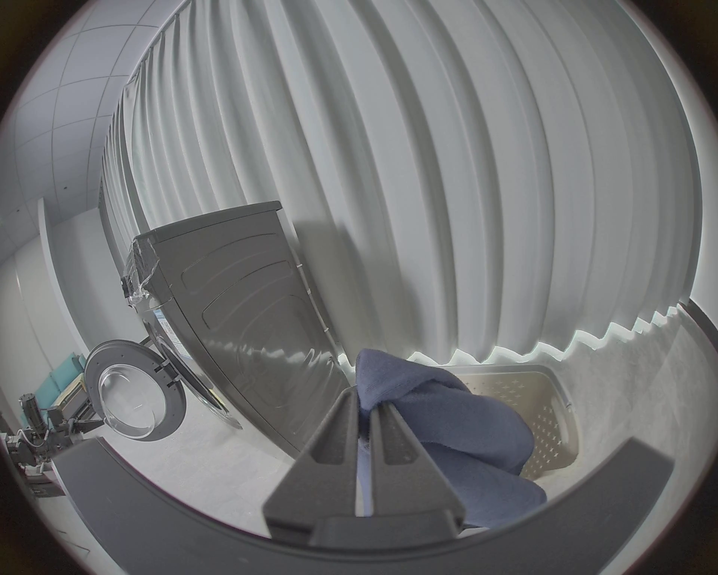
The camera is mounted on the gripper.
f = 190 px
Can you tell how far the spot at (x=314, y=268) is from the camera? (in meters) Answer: around 0.789 meters
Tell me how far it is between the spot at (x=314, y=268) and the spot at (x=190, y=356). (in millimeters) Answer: around 564 millimeters
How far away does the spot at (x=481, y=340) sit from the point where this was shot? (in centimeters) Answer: around 70.0 centimeters
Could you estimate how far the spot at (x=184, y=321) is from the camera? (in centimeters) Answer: around 27.4 centimeters
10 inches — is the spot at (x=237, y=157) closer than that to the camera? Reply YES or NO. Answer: NO
